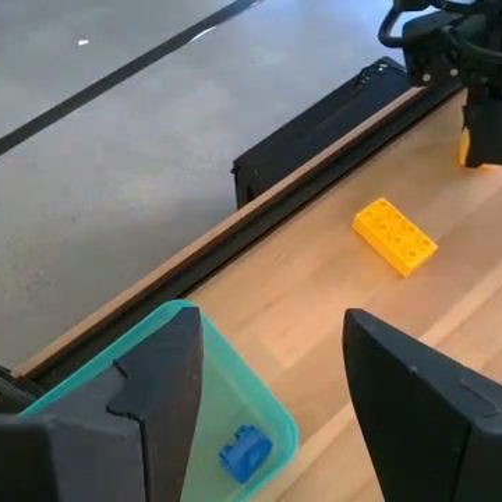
Which is wider in real life, the blue block located at <244, 455> or the small yellow block located at <405, 246>?
[1] the blue block
[2] the small yellow block
=> [2] the small yellow block
Horizontally in the image, is the small yellow block located at <405, 246> on the left or the right of the blue block located at <244, 455>?
[1] left
[2] right
=> [2] right
Is the small yellow block located at <405, 246> down or up from the blue block located at <244, 455>, going by the image?
[1] up
[2] down
=> [1] up
With the small yellow block located at <405, 246> as the reference, is the teal rectangular bin located at <237, 403> down or up on screen?
[1] down
[2] up
=> [1] down
The small yellow block located at <405, 246> stays where it is. Does the teal rectangular bin located at <237, 403> need to be moved left or right to reach it?
[1] left
[2] right
=> [2] right
